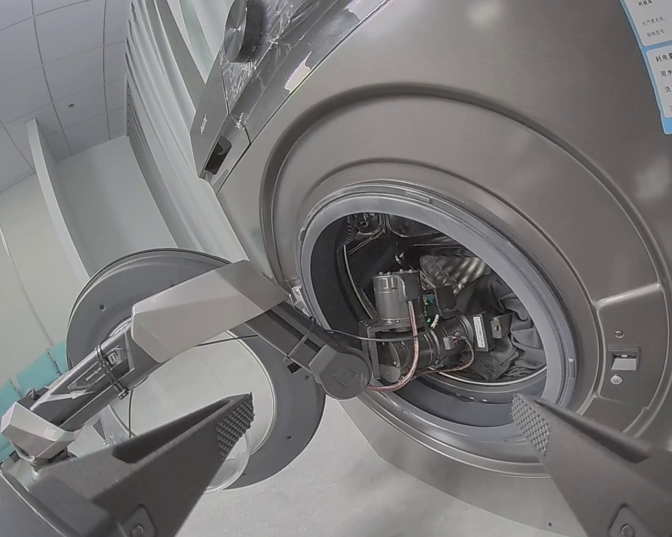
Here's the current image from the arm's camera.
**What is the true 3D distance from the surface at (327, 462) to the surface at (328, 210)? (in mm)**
about 765 millimetres

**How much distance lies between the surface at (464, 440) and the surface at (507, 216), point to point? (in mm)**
about 314 millimetres

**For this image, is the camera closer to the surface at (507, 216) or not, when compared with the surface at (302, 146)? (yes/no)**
yes

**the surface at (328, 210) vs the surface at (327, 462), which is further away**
the surface at (327, 462)

